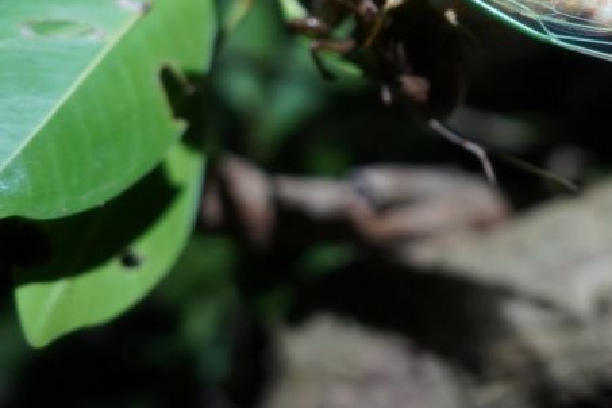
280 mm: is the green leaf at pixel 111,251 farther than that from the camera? No.
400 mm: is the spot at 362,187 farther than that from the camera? No.
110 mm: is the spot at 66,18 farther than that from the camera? Yes.
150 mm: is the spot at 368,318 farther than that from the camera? Yes.
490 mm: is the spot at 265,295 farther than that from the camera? No.
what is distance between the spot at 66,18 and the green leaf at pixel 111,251 About 2.8 cm, straight-line.
